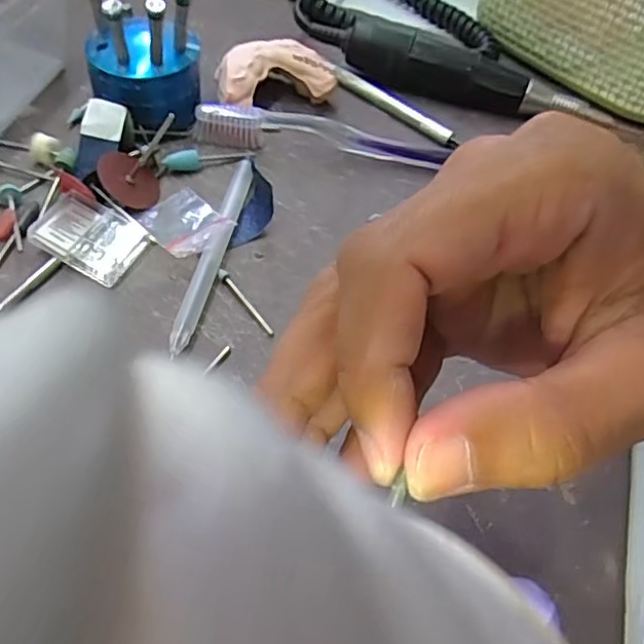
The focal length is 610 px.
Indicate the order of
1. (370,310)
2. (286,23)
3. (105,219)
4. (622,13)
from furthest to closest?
(286,23) > (622,13) > (105,219) > (370,310)

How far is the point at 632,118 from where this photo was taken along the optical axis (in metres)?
0.394

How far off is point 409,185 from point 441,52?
91 millimetres

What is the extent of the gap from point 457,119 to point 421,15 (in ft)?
0.370

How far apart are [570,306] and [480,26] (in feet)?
1.126

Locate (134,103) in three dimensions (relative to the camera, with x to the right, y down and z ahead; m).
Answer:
(-0.097, -0.111, 0.316)

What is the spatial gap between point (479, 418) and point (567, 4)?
347 millimetres

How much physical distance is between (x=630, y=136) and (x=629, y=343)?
0.983ft

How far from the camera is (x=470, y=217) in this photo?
12.2cm

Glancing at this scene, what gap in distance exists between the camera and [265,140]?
1.129 feet

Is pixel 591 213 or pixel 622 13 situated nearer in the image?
pixel 591 213

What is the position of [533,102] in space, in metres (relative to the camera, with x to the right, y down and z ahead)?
(0.119, -0.124, 0.383)

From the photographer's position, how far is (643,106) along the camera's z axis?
1.269 ft

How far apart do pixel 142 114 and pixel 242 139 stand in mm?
54

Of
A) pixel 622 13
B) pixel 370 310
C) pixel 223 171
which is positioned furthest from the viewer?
pixel 622 13

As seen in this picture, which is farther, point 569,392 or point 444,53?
point 444,53

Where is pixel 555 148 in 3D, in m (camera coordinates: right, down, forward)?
(0.043, -0.032, 0.126)

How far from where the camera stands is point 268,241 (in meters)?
0.297

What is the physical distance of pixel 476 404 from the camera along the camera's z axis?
0.392 feet

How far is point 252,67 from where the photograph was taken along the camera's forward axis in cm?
34.7

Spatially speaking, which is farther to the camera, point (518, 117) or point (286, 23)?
point (286, 23)

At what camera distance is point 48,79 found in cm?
35.6

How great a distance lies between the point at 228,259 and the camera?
0.289 metres
